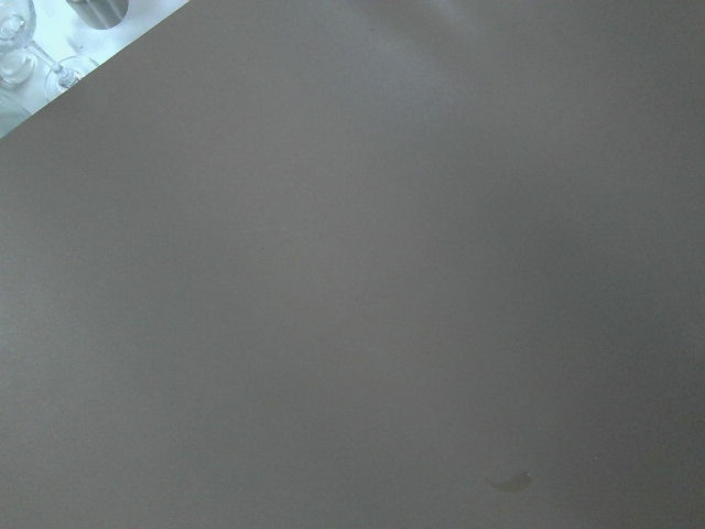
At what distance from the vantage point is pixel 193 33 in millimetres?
466

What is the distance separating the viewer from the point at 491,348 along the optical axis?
1.345 ft

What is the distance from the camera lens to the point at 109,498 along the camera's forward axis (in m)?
0.41

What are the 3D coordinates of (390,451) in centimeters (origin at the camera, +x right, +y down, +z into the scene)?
(2.9, 14.4, 40.2)

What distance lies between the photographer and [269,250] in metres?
0.43

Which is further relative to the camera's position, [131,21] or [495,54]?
[131,21]

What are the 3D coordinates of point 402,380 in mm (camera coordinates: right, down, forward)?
(40, 90, 410)

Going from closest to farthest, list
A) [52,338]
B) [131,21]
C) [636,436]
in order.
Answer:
[636,436]
[52,338]
[131,21]

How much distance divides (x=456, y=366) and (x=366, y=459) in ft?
0.33

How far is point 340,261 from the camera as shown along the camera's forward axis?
0.43 meters

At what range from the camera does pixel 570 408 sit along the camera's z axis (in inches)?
15.74

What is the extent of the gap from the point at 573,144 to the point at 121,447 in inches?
17.66

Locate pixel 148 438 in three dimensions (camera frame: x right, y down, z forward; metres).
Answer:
(-0.165, 0.137, 0.413)

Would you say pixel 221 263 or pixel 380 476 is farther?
pixel 221 263

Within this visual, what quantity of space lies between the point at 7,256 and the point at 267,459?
0.935ft

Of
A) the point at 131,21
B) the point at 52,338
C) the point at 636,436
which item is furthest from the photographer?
the point at 131,21

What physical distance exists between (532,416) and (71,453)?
14.59 inches

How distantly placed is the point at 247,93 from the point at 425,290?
23.4 cm

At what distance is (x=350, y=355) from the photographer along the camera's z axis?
415 millimetres

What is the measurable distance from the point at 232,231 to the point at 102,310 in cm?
12.7

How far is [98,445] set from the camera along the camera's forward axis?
0.41 metres

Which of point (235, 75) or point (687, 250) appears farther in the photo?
point (235, 75)

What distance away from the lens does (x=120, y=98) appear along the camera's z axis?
0.46 m
